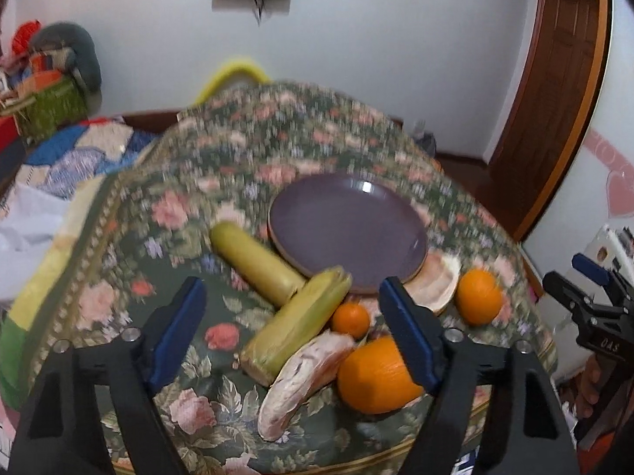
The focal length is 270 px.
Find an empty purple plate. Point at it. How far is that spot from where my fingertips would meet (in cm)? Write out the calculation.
Where the fingertips would meet: pixel (293, 280), depth: about 13.1 cm
Empty purple plate: pixel (348, 225), depth: about 32.4 cm
Forward = object depth - fingertip depth = 32.4 - 13.1 = 19.3 cm
Right of the fingertips: about 6.7 cm
Down from the fingertips: about -1.6 cm
Total distance = sqrt(forward^2 + right^2 + down^2) = sqrt(19.3^2 + 6.7^2 + (-1.6)^2) = 20.5 cm
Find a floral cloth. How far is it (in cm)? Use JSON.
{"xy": [188, 208], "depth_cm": 29.9}
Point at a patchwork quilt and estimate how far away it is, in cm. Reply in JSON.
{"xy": [74, 155], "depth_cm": 65.7}
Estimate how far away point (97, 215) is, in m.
0.303
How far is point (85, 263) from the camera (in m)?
0.243
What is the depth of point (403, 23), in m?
1.237
